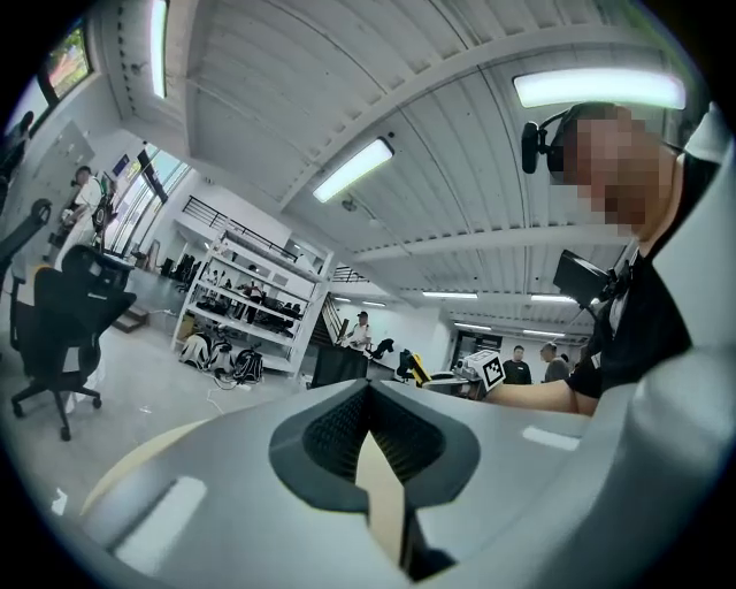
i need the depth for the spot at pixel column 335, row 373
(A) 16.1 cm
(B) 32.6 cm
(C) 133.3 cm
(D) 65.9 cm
C
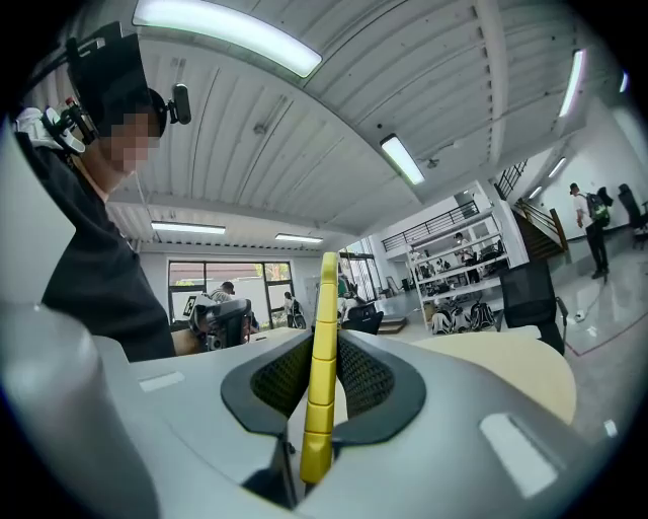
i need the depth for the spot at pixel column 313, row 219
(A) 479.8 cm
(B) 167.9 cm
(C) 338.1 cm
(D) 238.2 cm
C
